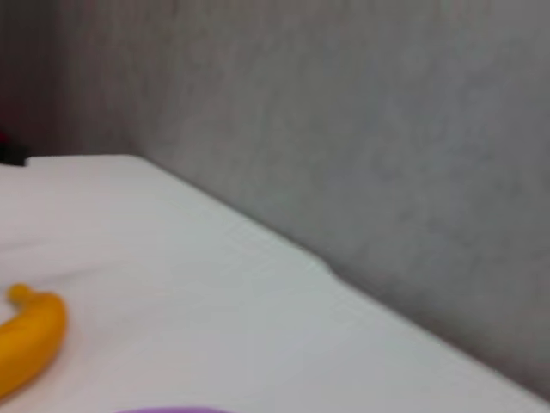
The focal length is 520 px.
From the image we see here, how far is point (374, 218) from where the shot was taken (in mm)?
645

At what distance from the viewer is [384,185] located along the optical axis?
63.0 cm

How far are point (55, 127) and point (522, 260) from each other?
0.962 metres

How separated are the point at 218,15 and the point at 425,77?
1.135ft

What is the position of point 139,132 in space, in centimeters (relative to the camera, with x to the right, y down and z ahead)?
(-25.1, -13.5, 93.0)

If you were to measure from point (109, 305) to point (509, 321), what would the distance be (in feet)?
1.341

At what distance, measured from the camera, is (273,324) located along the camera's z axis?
1.674ft

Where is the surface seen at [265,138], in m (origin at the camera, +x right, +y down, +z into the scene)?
(-0.021, -0.098, 0.741)

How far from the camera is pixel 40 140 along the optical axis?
117.2cm

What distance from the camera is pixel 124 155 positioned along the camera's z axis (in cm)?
90.7

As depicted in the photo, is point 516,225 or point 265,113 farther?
point 265,113

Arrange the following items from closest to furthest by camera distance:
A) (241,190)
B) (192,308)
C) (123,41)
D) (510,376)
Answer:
(192,308) → (510,376) → (241,190) → (123,41)

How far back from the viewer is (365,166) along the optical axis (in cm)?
64.3

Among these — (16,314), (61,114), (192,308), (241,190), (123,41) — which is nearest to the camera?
(16,314)

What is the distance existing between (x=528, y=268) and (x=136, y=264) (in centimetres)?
40.6

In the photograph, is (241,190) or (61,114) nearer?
(241,190)

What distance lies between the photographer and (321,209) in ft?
2.278

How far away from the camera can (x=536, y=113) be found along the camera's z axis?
0.514 metres

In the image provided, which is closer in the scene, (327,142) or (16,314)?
(16,314)

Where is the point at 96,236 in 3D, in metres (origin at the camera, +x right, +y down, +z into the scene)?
(-0.206, 0.032, 0.586)

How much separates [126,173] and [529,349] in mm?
599

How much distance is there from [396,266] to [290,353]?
218 mm

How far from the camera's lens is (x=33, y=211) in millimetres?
603
